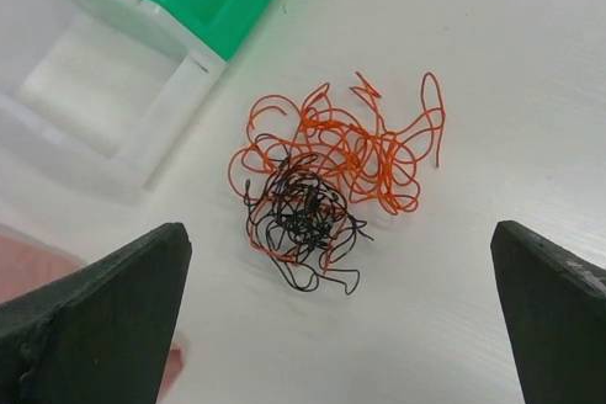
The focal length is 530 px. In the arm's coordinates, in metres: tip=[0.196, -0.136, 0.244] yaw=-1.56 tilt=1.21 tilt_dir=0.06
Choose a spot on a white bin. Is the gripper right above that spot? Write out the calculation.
White bin: at (67, 49)
Going straight down, the gripper lands at: (393, 298)
Gap right in the image ≈ -0.279 m
Gap up in the image ≈ 0.217 m
Image right, in the arm's axes = (cos(yaw), sin(yaw)) = (cos(-1.56), sin(-1.56)) = (0.011, -1.000)
Image up, in the arm's axes = (-sin(yaw), cos(yaw)) = (1.000, 0.011)
Move = gap right * image right + gap up * image up = -0.279 * (0.011, -1.000) + 0.217 * (1.000, 0.011) = (0.214, 0.281) m
New position = tip + move = (0.196, -0.136) + (0.214, 0.281) = (0.410, 0.145) m
Length of the move = sqrt(0.214^2 + 0.281^2) = 0.353 m
Lined up (within 0.02 m)? 0.353 >= 0.02, so no
